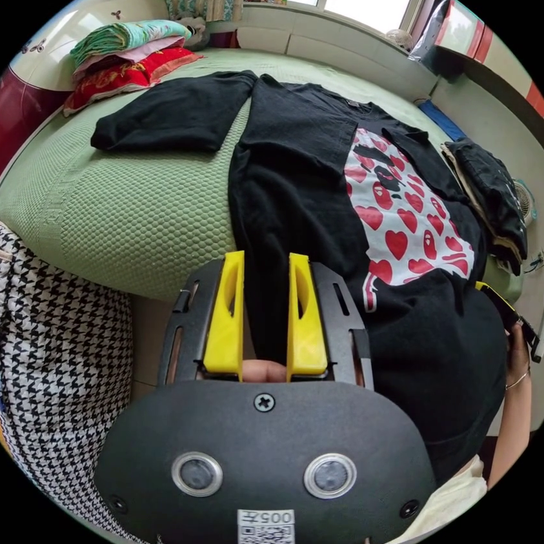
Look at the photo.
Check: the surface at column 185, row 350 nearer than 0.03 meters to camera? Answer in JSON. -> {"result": false}
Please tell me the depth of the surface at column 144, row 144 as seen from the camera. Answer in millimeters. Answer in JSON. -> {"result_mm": 169}
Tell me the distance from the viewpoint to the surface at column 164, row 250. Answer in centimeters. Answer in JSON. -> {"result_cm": 16.3}
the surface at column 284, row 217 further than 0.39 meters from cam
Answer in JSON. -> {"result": false}
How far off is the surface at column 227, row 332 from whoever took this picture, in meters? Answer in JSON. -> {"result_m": 0.074}
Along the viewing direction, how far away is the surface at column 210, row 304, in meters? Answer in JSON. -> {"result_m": 0.083}
